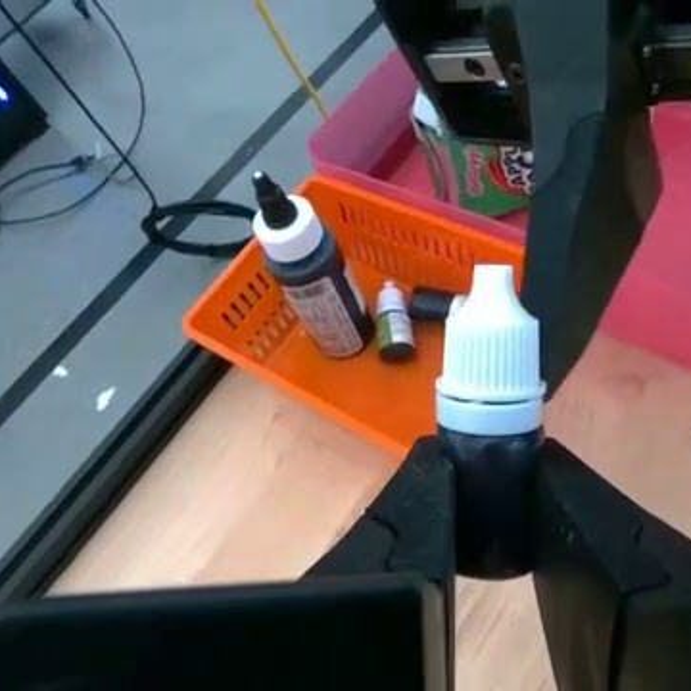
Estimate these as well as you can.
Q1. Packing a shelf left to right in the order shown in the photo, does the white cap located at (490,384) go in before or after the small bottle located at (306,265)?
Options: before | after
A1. after

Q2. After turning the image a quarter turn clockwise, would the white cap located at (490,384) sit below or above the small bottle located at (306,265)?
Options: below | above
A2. below

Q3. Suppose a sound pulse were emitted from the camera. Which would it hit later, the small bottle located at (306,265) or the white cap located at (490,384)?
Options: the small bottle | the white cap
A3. the small bottle

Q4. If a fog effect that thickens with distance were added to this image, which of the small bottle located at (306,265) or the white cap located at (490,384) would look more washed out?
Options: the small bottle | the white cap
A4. the small bottle

